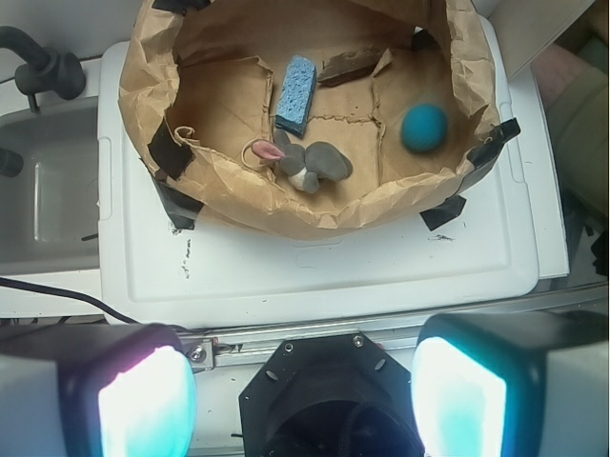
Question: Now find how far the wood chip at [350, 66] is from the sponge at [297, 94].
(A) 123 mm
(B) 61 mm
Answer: B

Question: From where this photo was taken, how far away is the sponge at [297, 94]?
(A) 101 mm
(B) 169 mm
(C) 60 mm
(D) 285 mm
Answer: D

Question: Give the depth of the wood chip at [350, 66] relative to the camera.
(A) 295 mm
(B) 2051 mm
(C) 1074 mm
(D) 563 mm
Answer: A

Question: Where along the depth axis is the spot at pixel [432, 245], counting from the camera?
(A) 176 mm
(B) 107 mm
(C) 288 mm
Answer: C

